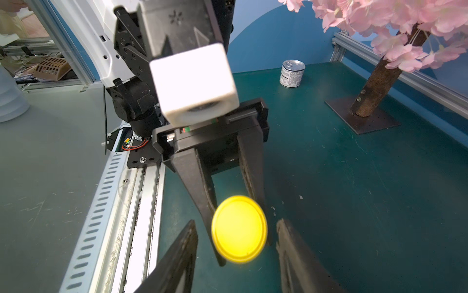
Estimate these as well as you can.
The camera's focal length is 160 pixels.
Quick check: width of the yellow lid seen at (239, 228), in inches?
1.3
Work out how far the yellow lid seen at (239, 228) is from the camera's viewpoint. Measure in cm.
9.5
